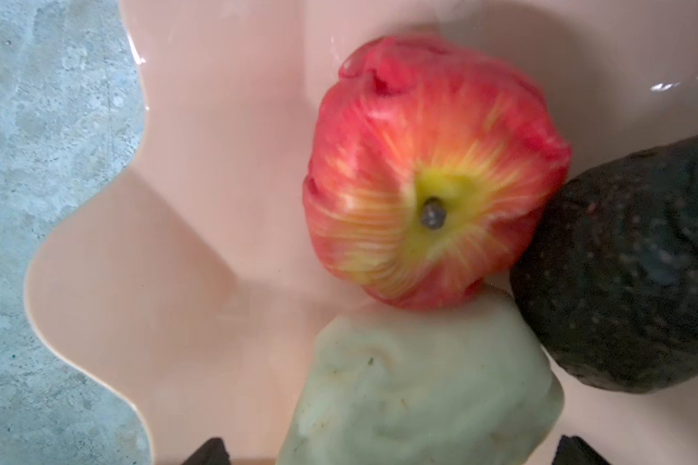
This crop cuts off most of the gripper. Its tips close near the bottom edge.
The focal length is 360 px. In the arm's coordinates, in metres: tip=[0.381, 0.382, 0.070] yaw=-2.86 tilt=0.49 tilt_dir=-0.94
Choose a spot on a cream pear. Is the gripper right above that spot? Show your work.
Cream pear: at (407, 436)
Spot straight below the gripper: (387, 457)
Error right in the picture ≈ 0.006 m
Error up in the picture ≈ 0.011 m
Picture right, in the arm's axes = (cos(yaw), sin(yaw)) = (cos(-2.86), sin(-2.86)) = (-0.961, -0.278)
Picture up, in the arm's axes = (-sin(yaw), cos(yaw)) = (0.278, -0.961)
Move = error right · picture right + error up · picture up = 0.006 · (-0.961, -0.278) + 0.011 · (0.278, -0.961) = (-0.003, -0.012) m
Target = tip + move = (0.381, 0.382) + (-0.003, -0.012) = (0.378, 0.370) m
Length of the move = √((-0.003)² + (-0.012)²) = 0.012 m
Lined up (within 0.02 m)? 0.012 < 0.02, so yes
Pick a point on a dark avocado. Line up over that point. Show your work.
Dark avocado: at (687, 262)
Spot straight below the gripper: (387, 457)
Error right in the picture ≈ 0.061 m
Error up in the picture ≈ 0.049 m
Picture right, in the arm's axes = (cos(yaw), sin(yaw)) = (cos(-2.86), sin(-2.86)) = (-0.961, -0.278)
Picture up, in the arm's axes = (-sin(yaw), cos(yaw)) = (0.278, -0.961)
Move = error right · picture right + error up · picture up = 0.061 · (-0.961, -0.278) + 0.049 · (0.278, -0.961) = (-0.045, -0.064) m
Target = tip + move = (0.381, 0.382) + (-0.045, -0.064) = (0.336, 0.318) m
Length of the move = √((-0.045)² + (-0.064)²) = 0.078 m
Lined up before moving (within 0.02 m)? 0.078 ≥ 0.02, so no
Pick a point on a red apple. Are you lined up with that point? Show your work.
Red apple: at (430, 184)
Spot straight below the gripper: (387, 457)
Error right in the picture ≈ 0.012 m
Error up in the picture ≈ 0.064 m
Picture right, in the arm's axes = (cos(yaw), sin(yaw)) = (cos(-2.86), sin(-2.86)) = (-0.961, -0.278)
Picture up, in the arm's axes = (-sin(yaw), cos(yaw)) = (0.278, -0.961)
Move = error right · picture right + error up · picture up = 0.012 · (-0.961, -0.278) + 0.064 · (0.278, -0.961) = (0.006, -0.065) m
Target = tip + move = (0.381, 0.382) + (0.006, -0.065) = (0.387, 0.317) m
Length of the move = √(0.006² + (-0.065)²) = 0.065 m
Lined up (within 0.02 m)? 0.065 ≥ 0.02, so no
